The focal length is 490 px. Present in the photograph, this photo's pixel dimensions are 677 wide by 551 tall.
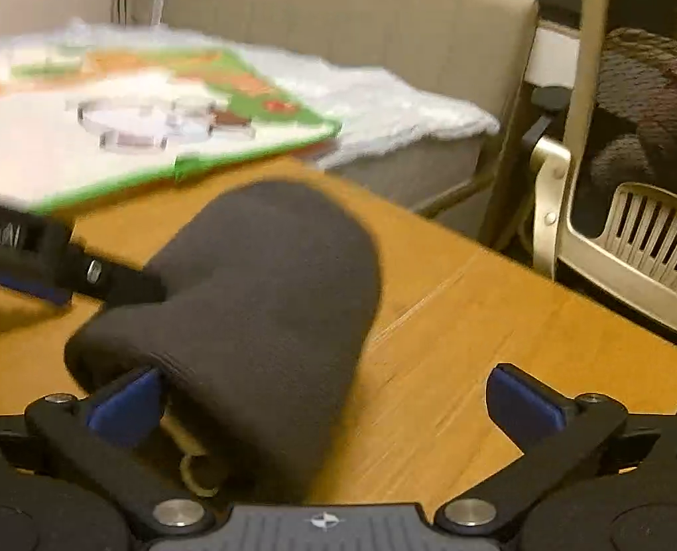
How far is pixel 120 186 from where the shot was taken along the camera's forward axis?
37.1cm

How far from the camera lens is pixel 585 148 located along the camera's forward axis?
655 millimetres

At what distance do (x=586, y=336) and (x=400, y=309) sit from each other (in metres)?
0.152

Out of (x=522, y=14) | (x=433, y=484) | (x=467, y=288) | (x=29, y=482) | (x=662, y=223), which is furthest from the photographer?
(x=522, y=14)

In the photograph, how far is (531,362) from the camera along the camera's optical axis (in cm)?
29.9

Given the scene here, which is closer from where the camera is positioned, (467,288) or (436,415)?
(436,415)

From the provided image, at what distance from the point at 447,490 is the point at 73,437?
0.175 meters

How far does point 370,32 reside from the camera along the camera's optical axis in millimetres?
1264

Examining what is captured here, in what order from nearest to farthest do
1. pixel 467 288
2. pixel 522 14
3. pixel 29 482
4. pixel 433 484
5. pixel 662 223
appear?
pixel 29 482
pixel 433 484
pixel 467 288
pixel 662 223
pixel 522 14

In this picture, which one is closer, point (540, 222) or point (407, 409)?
point (407, 409)

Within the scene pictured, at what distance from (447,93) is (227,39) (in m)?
0.831

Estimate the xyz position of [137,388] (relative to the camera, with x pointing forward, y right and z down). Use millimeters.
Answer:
(105, -46, 27)

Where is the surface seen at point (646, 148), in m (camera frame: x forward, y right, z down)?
(0.592, 0.450, -0.175)

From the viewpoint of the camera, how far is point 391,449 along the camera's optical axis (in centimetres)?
21.7

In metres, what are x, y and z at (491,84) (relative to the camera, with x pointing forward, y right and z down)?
(1.152, 0.398, -0.484)

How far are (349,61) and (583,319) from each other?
117.4 cm

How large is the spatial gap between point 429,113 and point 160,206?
0.699m

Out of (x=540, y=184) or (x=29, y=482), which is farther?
(x=540, y=184)

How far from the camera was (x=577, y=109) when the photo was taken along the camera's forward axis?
0.643 meters

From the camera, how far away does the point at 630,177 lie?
623mm

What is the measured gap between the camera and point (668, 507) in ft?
0.165

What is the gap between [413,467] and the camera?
20.9 centimetres

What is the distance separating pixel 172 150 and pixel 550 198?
535 millimetres
